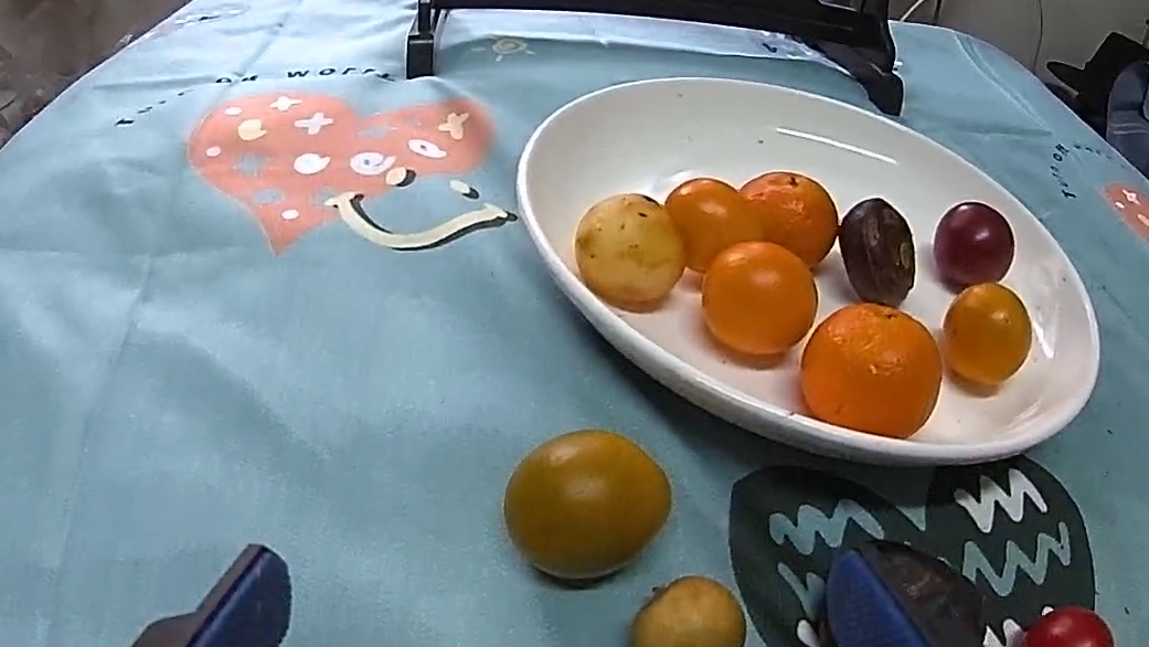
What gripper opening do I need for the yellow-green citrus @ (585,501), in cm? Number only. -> 4.0
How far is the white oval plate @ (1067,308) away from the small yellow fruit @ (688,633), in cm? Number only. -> 23.2
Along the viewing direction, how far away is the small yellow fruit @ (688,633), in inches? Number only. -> 5.7
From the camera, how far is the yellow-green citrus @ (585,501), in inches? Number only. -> 6.2
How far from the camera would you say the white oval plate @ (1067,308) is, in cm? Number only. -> 23.7
